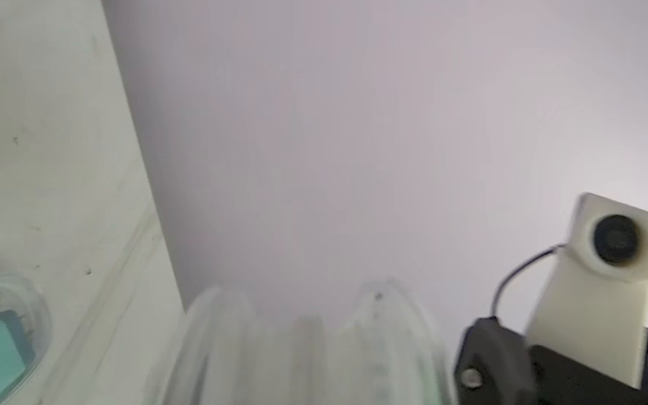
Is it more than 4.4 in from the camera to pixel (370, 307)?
No
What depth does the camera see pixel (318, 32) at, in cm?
73.8 cm
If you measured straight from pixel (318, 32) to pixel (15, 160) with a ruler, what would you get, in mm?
448 mm
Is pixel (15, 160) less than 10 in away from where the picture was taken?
No
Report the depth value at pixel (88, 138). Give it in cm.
58.6 cm
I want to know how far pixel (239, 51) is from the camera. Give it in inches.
29.6 in
